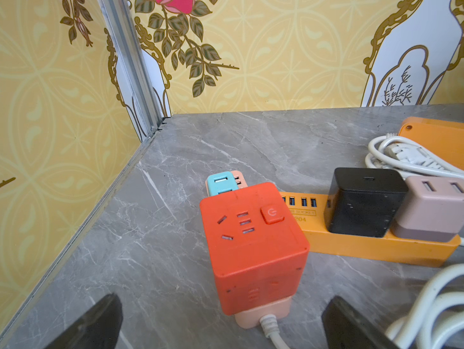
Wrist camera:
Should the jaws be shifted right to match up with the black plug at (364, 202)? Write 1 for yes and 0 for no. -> 1
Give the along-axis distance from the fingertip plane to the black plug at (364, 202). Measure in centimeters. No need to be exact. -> 8cm
